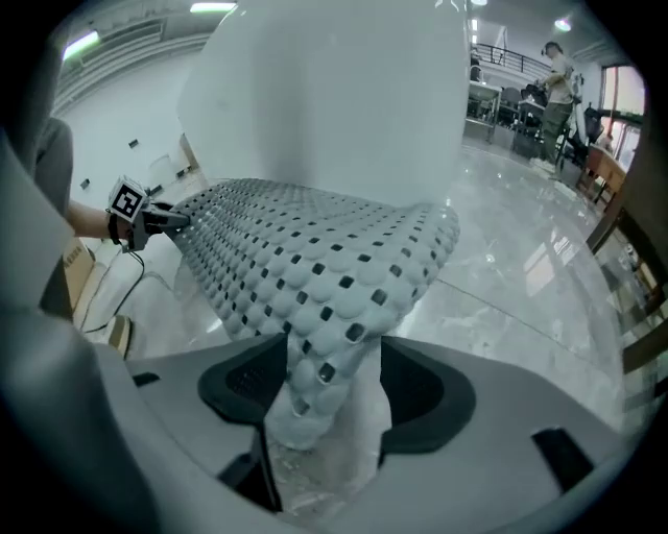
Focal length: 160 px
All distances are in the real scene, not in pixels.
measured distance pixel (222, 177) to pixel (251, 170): 14.7 in.
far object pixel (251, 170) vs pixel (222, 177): Pixel (222, 177).
